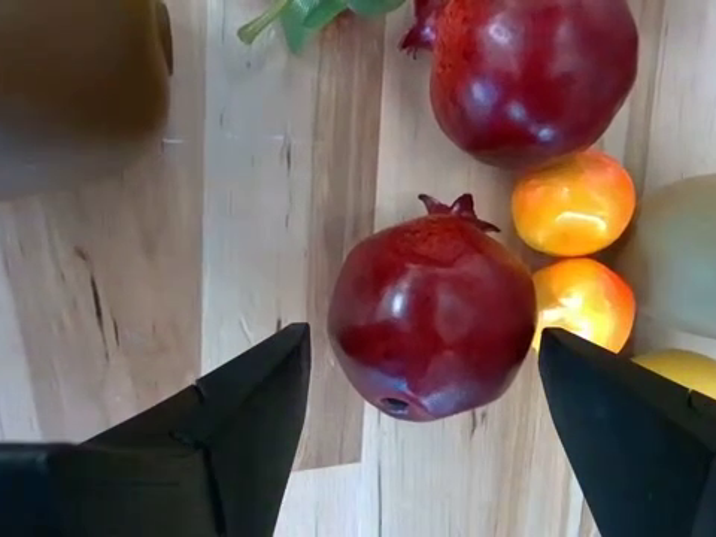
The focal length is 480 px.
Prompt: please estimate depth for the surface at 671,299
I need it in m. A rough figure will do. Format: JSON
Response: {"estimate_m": 0.13}

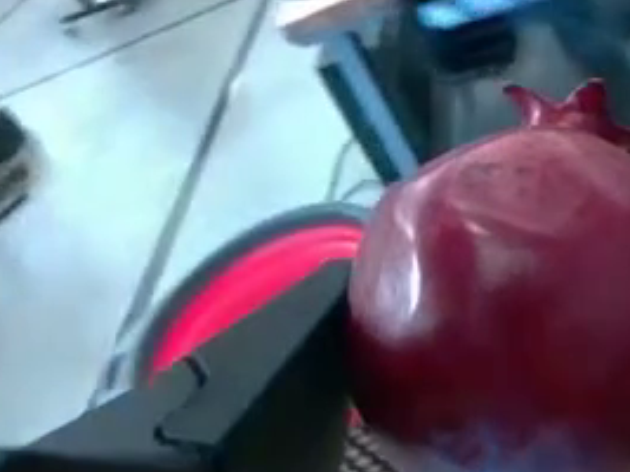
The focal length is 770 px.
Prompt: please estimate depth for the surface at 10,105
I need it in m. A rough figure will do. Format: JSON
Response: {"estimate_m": 5.71}

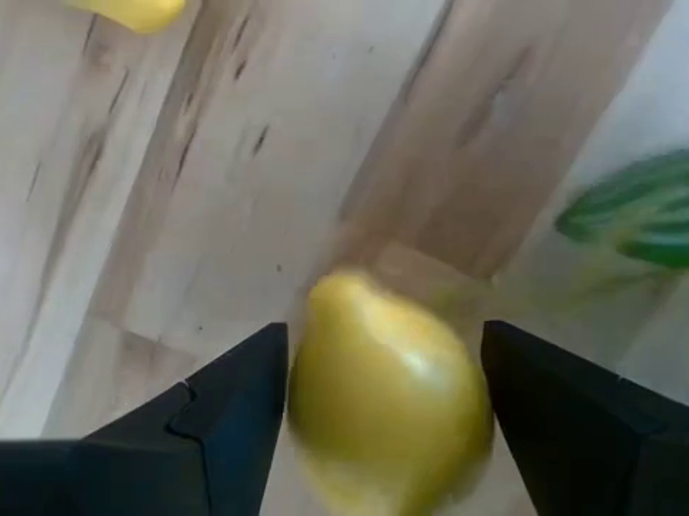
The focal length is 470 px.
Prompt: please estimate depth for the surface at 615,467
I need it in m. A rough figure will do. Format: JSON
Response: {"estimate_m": 0.06}

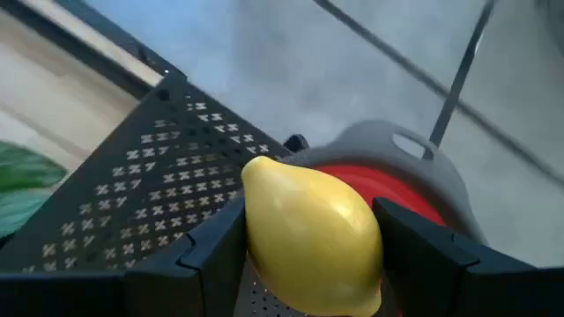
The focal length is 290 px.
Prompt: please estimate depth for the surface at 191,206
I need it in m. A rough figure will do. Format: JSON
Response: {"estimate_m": 0.22}

